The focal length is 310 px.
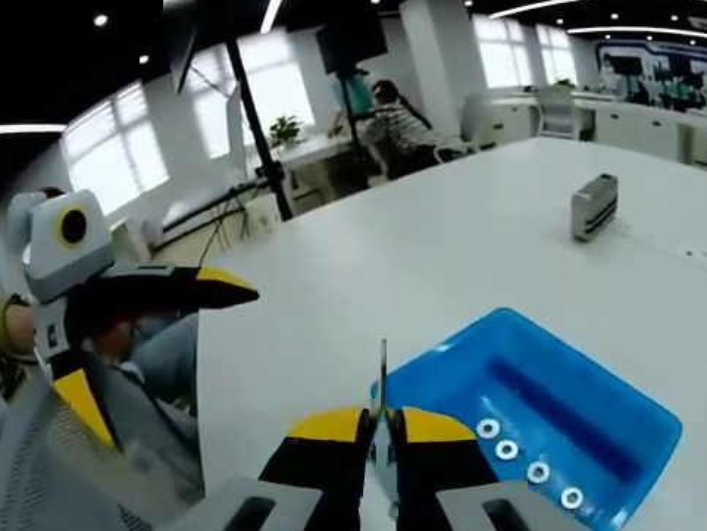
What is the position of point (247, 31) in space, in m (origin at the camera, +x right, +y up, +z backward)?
(-1.535, 3.179, -3.199)

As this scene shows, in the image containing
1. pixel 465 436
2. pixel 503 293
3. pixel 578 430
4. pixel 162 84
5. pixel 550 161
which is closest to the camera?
pixel 465 436

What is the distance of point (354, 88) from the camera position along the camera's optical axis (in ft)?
5.347

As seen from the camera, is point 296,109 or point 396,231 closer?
point 396,231

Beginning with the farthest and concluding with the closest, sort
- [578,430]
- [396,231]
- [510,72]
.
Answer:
[510,72], [396,231], [578,430]

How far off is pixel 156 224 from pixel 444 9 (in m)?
4.805

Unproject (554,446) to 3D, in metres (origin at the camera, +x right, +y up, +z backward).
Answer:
(0.129, -0.121, -0.147)

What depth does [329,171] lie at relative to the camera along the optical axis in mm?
2734

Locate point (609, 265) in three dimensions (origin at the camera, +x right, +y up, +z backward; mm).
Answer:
(300, -2, -276)

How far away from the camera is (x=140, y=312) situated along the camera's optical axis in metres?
0.196

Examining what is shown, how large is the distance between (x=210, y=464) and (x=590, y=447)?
0.290m

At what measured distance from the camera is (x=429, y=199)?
1.972ft

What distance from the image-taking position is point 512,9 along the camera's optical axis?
334.3 centimetres

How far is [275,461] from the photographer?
0.213 ft

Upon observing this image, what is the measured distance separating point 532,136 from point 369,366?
311.8 centimetres

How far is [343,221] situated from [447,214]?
0.206m

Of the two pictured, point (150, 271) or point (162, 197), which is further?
point (162, 197)

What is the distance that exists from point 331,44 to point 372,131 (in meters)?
0.719

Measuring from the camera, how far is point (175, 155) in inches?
138.87

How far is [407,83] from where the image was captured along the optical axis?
4081 millimetres

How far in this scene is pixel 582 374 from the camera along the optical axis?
14.6 cm

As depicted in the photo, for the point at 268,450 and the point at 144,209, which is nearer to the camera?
the point at 268,450

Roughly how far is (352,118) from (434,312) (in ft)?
5.369
